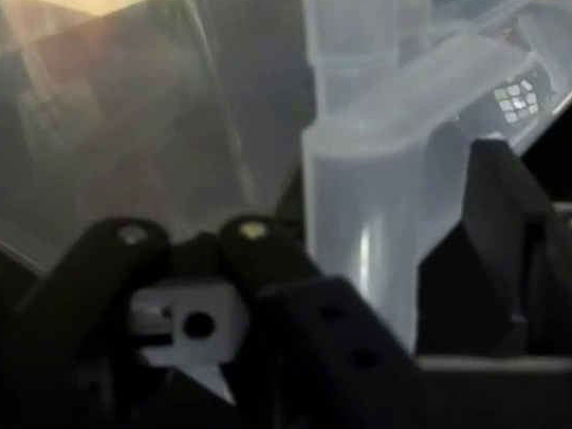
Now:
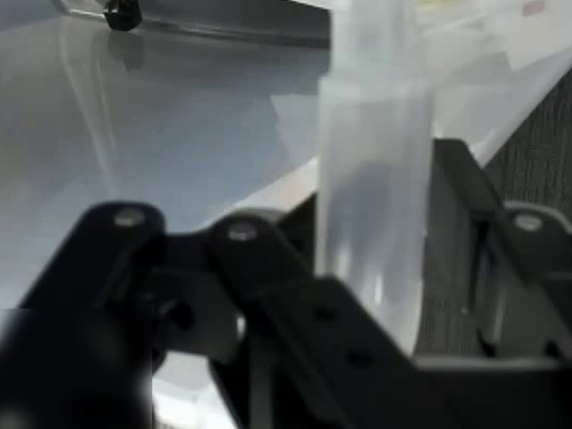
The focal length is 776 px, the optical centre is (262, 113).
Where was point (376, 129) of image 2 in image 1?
moved
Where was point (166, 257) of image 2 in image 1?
on the gripper
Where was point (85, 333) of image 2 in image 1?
on the gripper
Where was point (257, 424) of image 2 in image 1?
on the gripper
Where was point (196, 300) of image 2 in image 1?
on the gripper
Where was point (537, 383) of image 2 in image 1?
on the gripper
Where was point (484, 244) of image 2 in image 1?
on the gripper
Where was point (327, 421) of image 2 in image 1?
on the gripper
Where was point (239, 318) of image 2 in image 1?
on the gripper
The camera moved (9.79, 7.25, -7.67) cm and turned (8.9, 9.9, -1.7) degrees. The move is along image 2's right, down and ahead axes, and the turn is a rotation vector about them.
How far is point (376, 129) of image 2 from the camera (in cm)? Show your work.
Match in image 1: it moved, so can't triangulate
Depth: about 13.5 cm
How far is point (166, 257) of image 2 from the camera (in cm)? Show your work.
Match in image 1: it moves with the camera, so can't triangulate
Depth: about 12.5 cm
